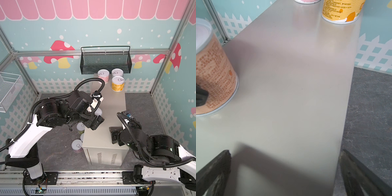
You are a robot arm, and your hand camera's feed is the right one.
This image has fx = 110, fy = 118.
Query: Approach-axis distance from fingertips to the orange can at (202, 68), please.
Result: 1.2 in
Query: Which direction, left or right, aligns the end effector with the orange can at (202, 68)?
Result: Left
